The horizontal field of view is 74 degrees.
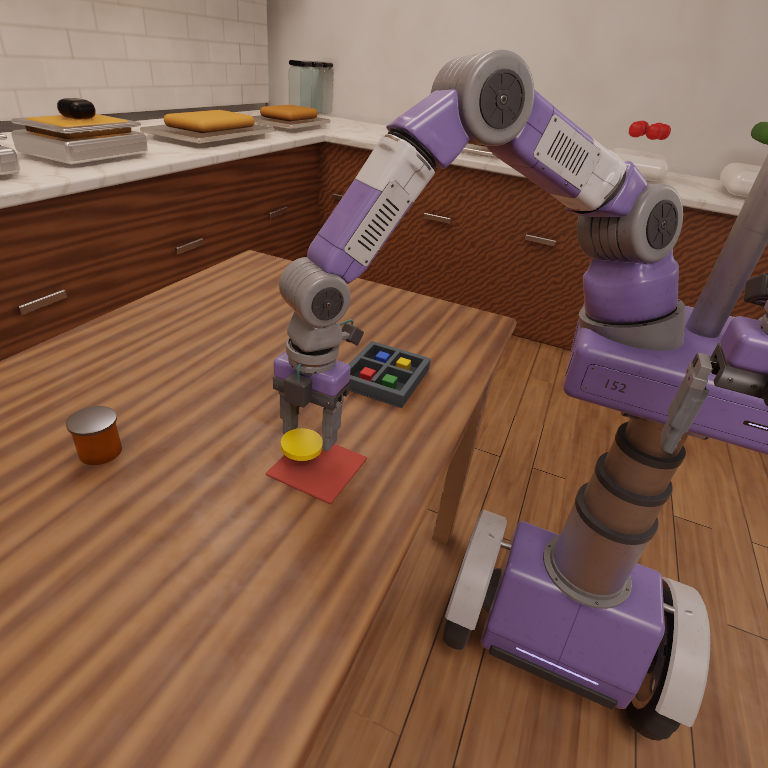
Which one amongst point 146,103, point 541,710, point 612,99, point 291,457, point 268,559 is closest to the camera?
point 268,559

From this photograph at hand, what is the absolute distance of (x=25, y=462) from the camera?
0.701 m

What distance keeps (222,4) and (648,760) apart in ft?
12.579

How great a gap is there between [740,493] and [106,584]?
2.250 m

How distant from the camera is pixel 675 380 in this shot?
2.415 feet

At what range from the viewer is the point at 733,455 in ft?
7.215

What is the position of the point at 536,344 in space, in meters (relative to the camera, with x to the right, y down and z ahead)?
(0.874, -0.226, 2.892)

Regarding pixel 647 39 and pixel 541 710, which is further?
pixel 647 39

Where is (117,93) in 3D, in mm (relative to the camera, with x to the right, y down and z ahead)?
(-1301, -1419, 2463)

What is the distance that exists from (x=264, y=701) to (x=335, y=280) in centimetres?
44.0

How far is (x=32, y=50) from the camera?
2066mm

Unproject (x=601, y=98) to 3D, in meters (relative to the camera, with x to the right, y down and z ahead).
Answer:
(1.230, -1.615, 2.854)

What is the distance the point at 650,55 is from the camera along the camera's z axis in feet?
8.796

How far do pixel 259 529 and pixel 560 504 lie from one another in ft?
4.832

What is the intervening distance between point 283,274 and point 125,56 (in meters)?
2.596

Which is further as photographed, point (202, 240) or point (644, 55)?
point (644, 55)

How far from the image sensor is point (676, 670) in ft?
3.436

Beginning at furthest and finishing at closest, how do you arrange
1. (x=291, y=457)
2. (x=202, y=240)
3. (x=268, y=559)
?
(x=202, y=240), (x=291, y=457), (x=268, y=559)

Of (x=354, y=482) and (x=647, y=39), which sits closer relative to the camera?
(x=354, y=482)

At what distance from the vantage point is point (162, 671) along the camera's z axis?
49.3 cm

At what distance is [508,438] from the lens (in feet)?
7.038

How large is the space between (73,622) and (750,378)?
0.682 metres

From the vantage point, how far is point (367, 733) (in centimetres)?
117.4
